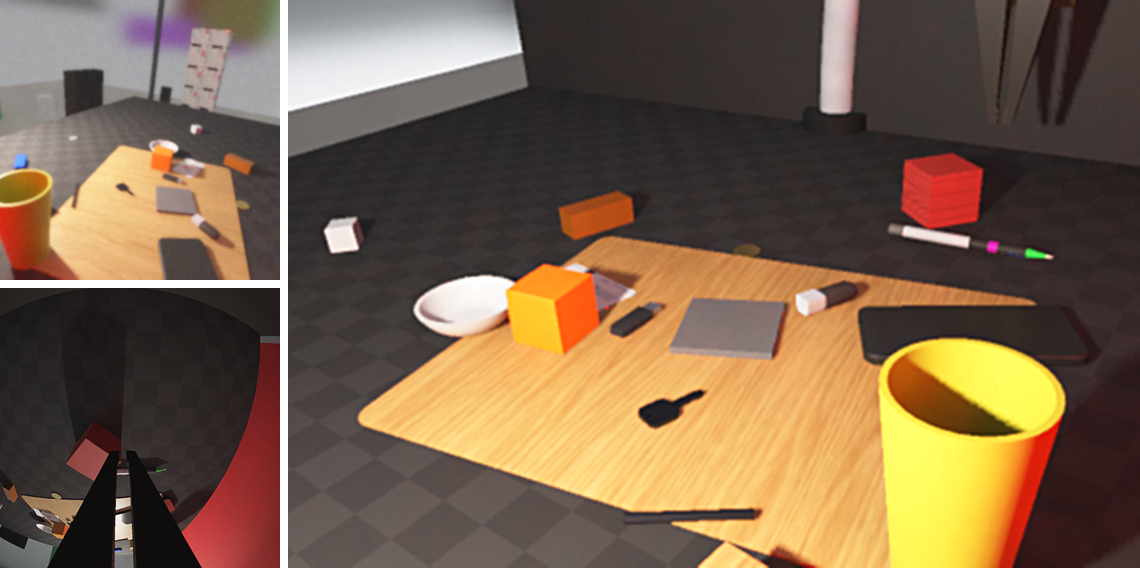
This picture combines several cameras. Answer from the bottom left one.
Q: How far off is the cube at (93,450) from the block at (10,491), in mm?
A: 317 millimetres
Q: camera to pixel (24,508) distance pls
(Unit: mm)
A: 281 millimetres
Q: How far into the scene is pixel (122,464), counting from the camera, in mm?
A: 225 millimetres
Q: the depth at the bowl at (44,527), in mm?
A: 320 millimetres
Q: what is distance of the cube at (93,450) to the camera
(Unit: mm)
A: 147 millimetres
